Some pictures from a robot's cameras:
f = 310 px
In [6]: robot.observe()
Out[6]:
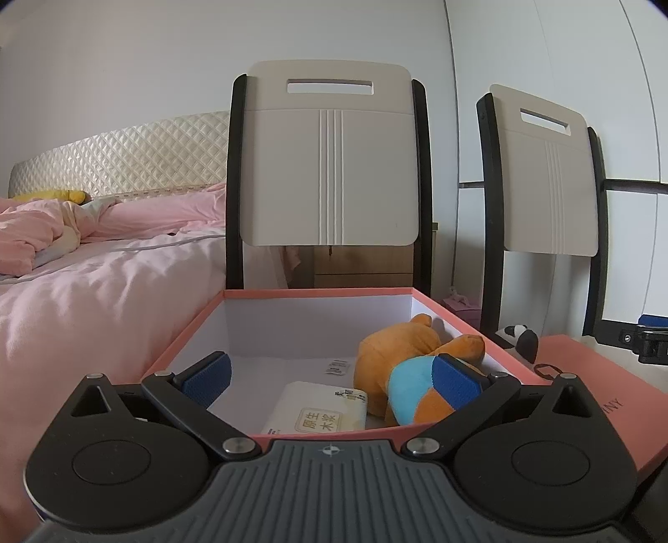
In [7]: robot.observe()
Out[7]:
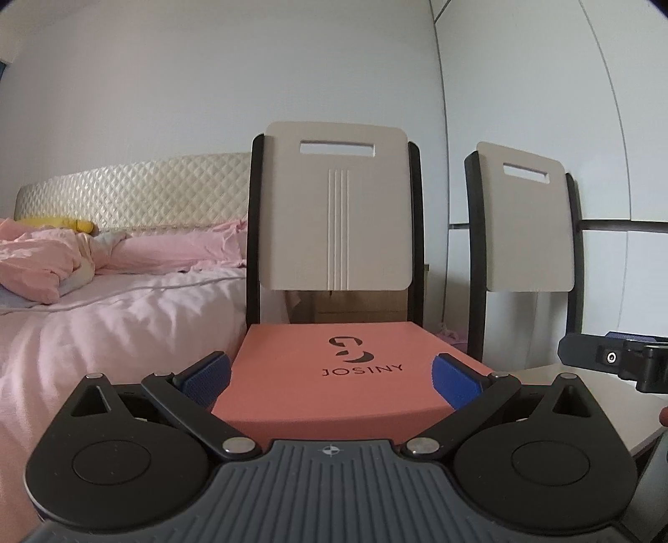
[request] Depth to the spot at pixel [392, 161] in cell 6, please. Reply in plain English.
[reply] That's 480 mm.
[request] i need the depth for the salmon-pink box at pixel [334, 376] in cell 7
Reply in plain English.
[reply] Depth: 323 mm.
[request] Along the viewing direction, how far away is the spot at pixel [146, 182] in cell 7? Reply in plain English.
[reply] The spot at pixel [146, 182] in cell 7 sits about 1230 mm away.
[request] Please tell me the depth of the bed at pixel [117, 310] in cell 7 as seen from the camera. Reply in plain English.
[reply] Maybe 358 mm.
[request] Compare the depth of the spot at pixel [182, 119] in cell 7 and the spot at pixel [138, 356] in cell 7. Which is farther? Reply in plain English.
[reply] The spot at pixel [182, 119] in cell 7 is more distant.
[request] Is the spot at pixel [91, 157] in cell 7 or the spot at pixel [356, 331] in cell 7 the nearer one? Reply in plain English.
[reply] That would be the spot at pixel [356, 331] in cell 7.
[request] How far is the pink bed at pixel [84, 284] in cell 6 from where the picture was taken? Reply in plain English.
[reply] Maybe 254 mm.
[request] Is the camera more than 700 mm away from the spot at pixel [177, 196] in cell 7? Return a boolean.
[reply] true
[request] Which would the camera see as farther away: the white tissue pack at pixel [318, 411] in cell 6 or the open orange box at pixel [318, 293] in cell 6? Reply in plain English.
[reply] Probably the open orange box.
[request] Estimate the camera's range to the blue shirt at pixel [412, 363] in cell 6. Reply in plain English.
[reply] 279 mm from the camera.
